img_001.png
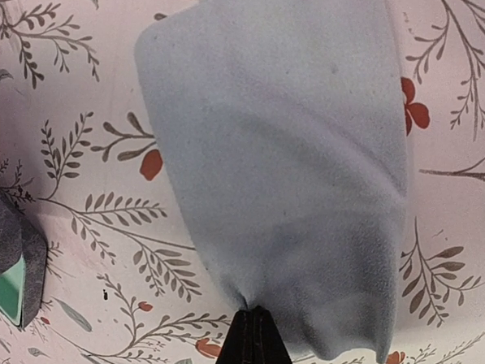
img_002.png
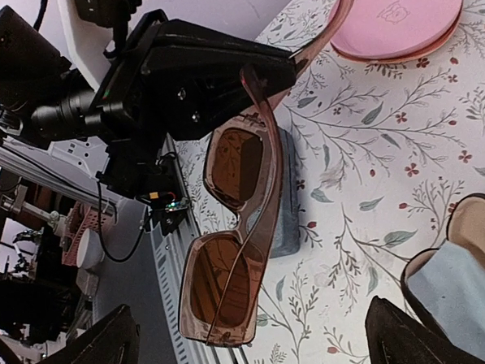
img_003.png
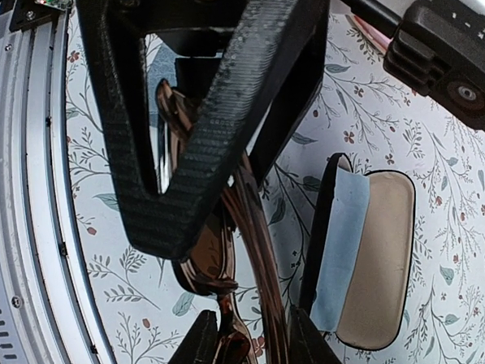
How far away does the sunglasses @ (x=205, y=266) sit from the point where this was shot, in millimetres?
88 mm.
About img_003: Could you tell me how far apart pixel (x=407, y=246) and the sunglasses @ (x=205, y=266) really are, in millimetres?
roughly 194 mm
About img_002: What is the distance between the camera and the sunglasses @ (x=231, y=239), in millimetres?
It's roughly 152 mm from the lens.
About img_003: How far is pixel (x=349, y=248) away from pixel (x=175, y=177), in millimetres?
Around 193 mm, point to point.
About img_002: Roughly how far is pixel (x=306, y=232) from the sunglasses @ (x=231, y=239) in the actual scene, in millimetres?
About 159 mm.
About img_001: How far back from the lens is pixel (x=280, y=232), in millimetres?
Approximately 87 mm.
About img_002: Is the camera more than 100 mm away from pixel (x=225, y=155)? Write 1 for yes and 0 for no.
1
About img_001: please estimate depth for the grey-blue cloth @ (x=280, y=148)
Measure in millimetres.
Maybe 81 mm.
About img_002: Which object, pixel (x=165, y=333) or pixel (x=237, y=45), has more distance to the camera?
It's pixel (x=165, y=333).
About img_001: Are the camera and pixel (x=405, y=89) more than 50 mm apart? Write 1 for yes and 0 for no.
1
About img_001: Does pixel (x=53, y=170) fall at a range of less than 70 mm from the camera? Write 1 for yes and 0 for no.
0
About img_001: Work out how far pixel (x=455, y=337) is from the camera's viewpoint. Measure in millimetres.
About 85 mm.
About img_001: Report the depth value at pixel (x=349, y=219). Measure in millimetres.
Somewhere near 83 mm.
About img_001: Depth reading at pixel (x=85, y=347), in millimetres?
About 121 mm.
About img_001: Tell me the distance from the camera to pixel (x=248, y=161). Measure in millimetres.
Pixel (x=248, y=161) sits about 83 mm away.
